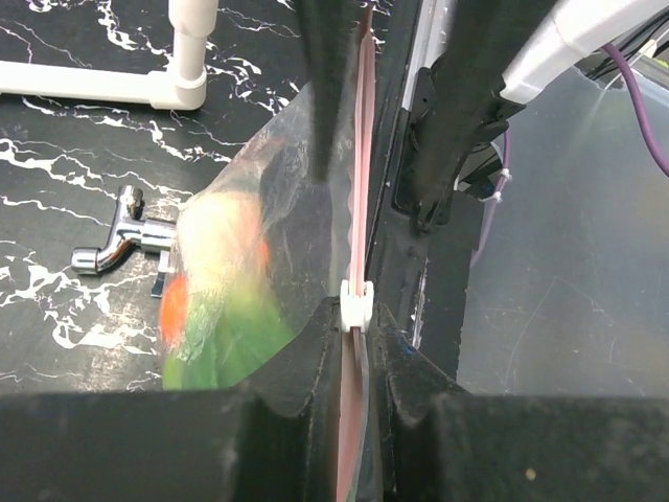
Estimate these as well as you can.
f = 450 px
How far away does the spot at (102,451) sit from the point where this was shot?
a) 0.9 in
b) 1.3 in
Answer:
b) 1.3 in
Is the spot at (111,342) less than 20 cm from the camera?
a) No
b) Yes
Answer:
a) No
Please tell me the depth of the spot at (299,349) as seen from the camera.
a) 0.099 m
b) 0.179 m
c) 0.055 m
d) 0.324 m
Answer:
a) 0.099 m
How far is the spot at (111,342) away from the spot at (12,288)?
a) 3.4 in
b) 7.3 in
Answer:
a) 3.4 in
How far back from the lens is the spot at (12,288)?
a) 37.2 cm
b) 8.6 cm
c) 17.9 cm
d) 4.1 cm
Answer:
a) 37.2 cm
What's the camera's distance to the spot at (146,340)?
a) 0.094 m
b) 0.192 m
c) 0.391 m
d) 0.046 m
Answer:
c) 0.391 m
